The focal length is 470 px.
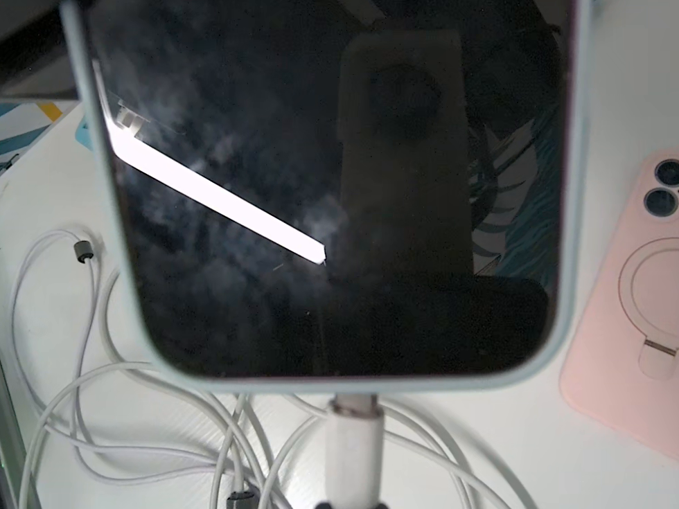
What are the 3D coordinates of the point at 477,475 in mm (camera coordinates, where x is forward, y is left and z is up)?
(259, -78, -116)

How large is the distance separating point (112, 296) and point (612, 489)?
1.199 feet

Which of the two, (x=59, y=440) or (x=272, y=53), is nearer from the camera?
(x=272, y=53)

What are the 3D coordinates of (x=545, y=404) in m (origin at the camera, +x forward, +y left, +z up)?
(0.258, -0.116, -0.079)

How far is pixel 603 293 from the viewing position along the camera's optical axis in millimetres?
257

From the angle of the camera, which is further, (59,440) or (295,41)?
(59,440)

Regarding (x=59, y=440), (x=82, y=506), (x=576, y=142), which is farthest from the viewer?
(x=59, y=440)

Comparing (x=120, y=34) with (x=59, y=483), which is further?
(x=59, y=483)

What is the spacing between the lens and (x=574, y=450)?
24.7 centimetres

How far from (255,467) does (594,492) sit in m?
0.194

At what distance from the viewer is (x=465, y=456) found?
0.264 m

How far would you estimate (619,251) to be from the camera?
0.857 ft

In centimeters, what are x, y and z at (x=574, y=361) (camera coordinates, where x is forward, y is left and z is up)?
(25.3, -12.9, -5.5)

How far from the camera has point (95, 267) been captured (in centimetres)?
39.8

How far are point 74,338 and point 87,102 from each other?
379mm

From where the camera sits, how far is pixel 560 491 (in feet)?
0.799

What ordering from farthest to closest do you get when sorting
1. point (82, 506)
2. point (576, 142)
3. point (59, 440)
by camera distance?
point (59, 440), point (82, 506), point (576, 142)

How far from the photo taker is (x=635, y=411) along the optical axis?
23.7 cm

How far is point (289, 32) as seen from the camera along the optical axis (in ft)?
0.190

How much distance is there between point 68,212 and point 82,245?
0.183 feet

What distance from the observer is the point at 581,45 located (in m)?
0.056

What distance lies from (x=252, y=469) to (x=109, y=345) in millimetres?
155

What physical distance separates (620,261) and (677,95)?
0.110 m
